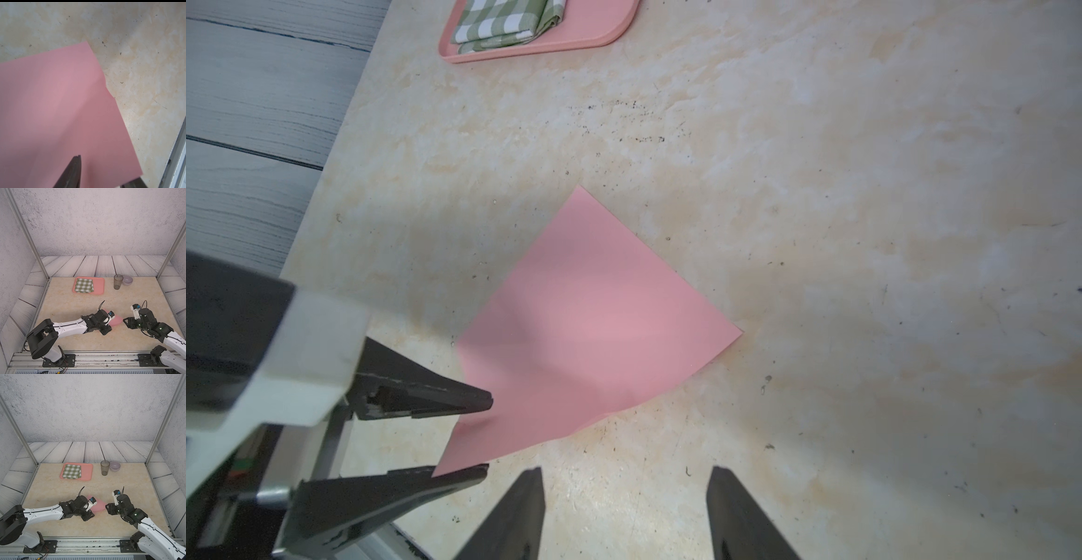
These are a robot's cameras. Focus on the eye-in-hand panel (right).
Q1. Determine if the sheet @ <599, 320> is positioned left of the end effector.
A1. Yes

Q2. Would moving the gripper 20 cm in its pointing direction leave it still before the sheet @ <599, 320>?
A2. No

